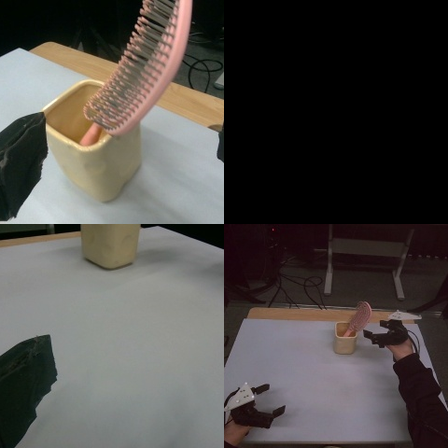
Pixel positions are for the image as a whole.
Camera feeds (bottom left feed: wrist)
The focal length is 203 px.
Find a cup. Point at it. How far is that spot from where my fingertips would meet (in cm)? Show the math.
Where the fingertips would meet: at (151, 349), depth ≈ 11.4 cm
Cup: at (111, 244), depth ≈ 32.6 cm
Forward = object depth − fingertip depth = 32.6 − 11.4 = 21.2 cm
Right of the fingertips ≈ -4.7 cm
Down from the fingertips ≈ -15.5 cm
Distance = √(forward² + right² + down²) = √(21.2² + (-4.7)² + (-15.5)²) = 26.7 cm
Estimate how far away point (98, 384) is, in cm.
18.1
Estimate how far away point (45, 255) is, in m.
0.372
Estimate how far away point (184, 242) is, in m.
0.565
